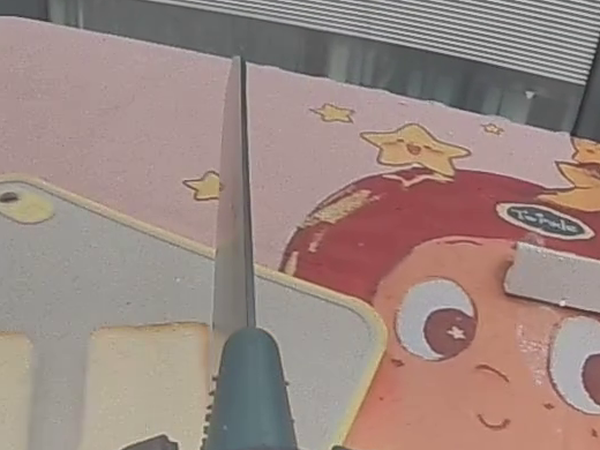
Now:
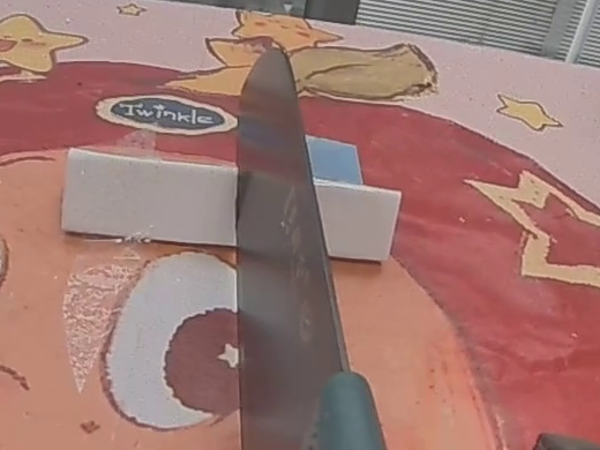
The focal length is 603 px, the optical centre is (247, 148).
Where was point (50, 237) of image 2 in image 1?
[496, 295]
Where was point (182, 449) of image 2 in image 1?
[598, 425]
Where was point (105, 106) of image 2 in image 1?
[502, 209]
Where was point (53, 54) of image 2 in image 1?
[451, 162]
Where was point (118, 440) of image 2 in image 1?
[565, 415]
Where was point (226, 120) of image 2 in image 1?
[586, 230]
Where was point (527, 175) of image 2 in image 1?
out of view
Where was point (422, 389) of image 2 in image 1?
out of view
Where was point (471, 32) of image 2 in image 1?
out of view
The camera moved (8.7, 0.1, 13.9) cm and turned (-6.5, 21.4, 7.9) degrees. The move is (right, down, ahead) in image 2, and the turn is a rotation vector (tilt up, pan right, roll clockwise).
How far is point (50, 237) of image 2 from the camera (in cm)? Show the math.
Same point in image 1: (496, 295)
Lens distortion: too large to triangulate
Depth ≈ 20.1 cm
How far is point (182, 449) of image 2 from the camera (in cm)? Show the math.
Same point in image 1: (598, 425)
Lens distortion: too large to triangulate
Depth ≈ 14.2 cm
